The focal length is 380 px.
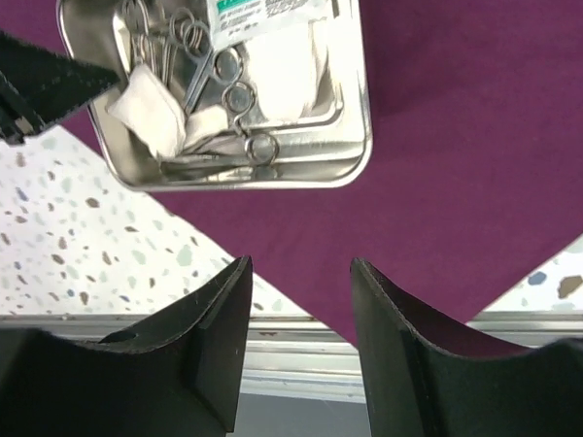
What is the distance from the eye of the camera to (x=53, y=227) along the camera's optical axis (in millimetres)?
525

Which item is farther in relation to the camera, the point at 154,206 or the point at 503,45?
the point at 154,206

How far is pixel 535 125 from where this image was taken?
27.6cm

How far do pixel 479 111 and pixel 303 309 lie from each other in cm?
26.4

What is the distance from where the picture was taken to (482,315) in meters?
0.354

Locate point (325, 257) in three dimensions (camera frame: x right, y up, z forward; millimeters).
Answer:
(34, -40, 388)

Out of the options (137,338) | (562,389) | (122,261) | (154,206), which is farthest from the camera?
(122,261)

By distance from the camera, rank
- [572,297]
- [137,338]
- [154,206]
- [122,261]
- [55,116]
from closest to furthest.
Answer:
1. [137,338]
2. [55,116]
3. [572,297]
4. [154,206]
5. [122,261]

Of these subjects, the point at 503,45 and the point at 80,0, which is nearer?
the point at 503,45

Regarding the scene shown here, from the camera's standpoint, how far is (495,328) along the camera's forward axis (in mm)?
355

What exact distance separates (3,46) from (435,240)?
1.181 feet

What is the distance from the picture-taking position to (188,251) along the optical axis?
0.456 meters

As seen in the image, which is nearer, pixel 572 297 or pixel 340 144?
pixel 340 144

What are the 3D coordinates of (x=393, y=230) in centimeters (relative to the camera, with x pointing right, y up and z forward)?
(9.4, -1.1, 35.0)

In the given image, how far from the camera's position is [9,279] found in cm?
61.6

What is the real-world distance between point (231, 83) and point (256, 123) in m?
0.035

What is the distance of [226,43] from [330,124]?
0.311 ft

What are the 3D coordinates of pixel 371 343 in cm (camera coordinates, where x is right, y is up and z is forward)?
(2.2, -3.5, 10.6)

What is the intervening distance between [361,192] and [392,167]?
0.118 feet

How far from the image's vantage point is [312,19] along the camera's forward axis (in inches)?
9.50

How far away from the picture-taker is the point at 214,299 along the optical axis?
3.92 inches

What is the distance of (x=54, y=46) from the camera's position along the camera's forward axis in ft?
1.317

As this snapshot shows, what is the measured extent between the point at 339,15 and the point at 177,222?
29.5 centimetres
